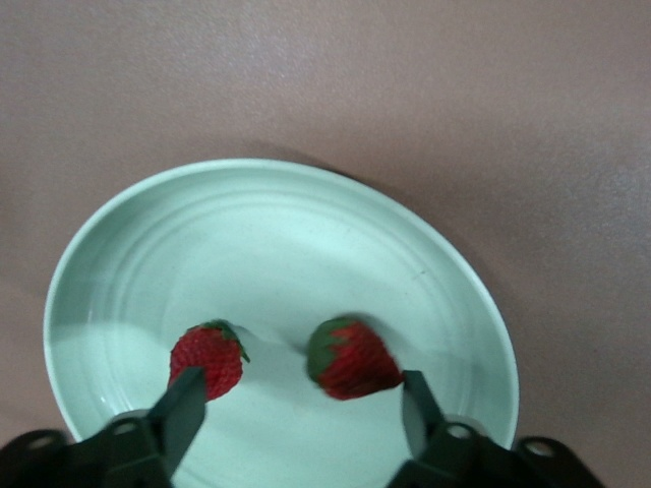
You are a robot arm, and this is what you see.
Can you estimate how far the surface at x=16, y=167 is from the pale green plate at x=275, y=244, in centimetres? 12 cm.
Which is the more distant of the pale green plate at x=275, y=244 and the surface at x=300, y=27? The pale green plate at x=275, y=244.
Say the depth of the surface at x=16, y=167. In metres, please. 0.17 m.
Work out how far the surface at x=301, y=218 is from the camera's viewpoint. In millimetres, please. 156 mm.
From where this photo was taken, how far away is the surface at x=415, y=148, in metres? 0.15 m.
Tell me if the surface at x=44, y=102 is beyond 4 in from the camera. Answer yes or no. Yes.
